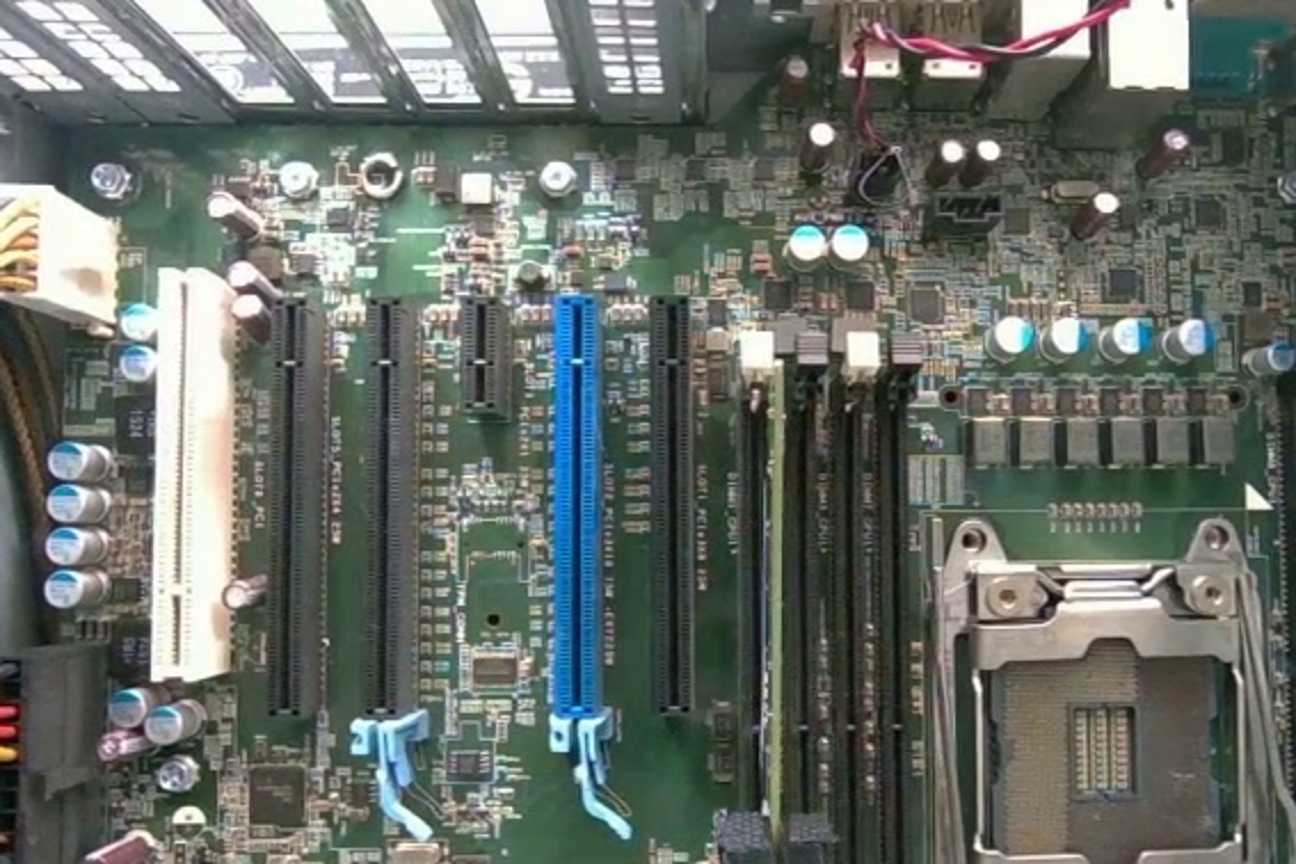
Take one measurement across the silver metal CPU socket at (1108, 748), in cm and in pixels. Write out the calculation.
True size ≈ 7.9 cm
Opposite edges: (931, 748), (1278, 748)
Apparent size = 1278 - 931 = 347 px
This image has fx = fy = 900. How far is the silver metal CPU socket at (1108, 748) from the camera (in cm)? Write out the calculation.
Depth = focal length * true size / apparent size = 900 * 7.9 / 347 = 20.5 cm
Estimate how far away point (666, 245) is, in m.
0.204
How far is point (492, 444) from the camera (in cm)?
20.1
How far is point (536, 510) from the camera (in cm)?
20.0
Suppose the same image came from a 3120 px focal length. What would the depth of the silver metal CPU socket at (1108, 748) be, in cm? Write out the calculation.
Depth = focal length * true size / apparent size = 3120 * 7.9 / 347 = 71.0 cm
